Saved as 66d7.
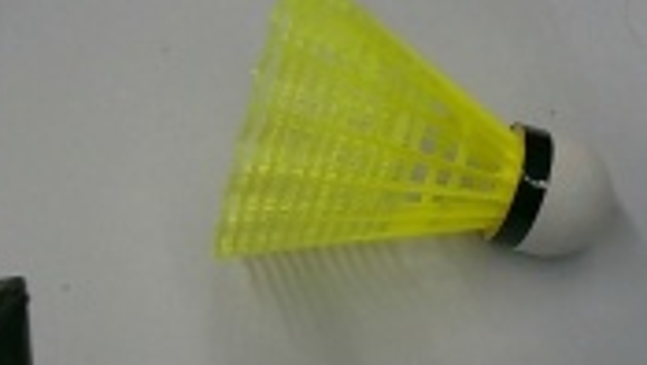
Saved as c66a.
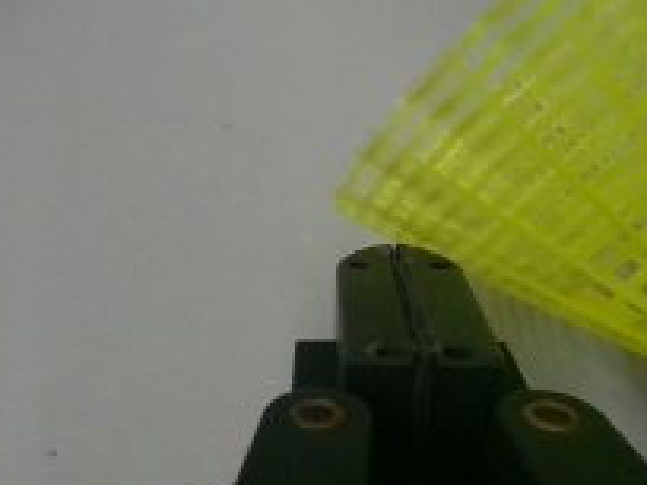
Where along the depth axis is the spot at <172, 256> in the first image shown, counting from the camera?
19.0cm.
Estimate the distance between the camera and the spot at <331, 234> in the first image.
17.2cm.
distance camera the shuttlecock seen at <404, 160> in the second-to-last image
16.2cm.
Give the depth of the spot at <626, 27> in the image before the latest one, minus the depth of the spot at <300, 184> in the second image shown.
7.6cm.
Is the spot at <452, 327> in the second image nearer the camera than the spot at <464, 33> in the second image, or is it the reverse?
The spot at <452, 327> in the second image.
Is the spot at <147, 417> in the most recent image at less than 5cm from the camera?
No.
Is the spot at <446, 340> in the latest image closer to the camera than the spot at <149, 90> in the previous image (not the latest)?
Yes.
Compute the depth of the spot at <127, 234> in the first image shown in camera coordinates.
19.4cm.
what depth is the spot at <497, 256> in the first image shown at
18.3cm.
